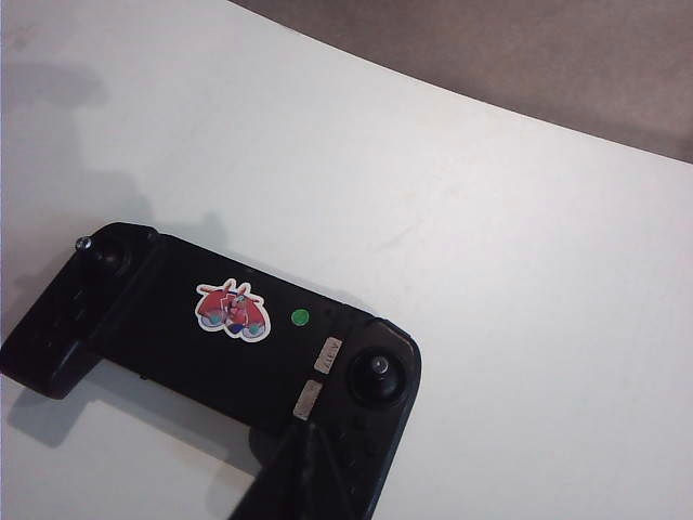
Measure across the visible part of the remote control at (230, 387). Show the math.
Physical size ~ 20.7 cm
Endpoints: (30, 309), (394, 452)
Size in pixels = sqrt((394 - 30)**2 + (452 - 309)**2) = 391 px
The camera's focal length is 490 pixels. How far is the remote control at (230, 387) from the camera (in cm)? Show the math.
Distance = focal length * physical size / size in pixels = 490 * 20.7 / 391 = 25.9 cm
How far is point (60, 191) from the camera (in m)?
0.354
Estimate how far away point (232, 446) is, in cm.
27.7
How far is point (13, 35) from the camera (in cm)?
41.9
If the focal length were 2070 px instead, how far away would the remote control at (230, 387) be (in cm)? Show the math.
Distance = focal length * physical size / size in pixels = 2070 * 20.7 / 391 = 109.6 cm
